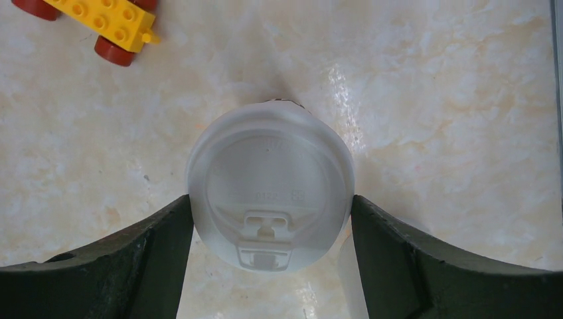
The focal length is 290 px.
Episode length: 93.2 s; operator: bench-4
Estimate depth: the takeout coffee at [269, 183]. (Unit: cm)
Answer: About 13.6 cm from the camera.
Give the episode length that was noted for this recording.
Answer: 93.2 s
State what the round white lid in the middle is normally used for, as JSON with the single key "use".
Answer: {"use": "covering a drink cup to prevent spills"}
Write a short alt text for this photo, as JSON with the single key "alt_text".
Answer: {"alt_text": "A round white plastic lid between black gripper fingers, above a beige mottled surface with a yellow and red toy in the corner"}
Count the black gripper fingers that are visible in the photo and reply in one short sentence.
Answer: There are two black gripper fingers.
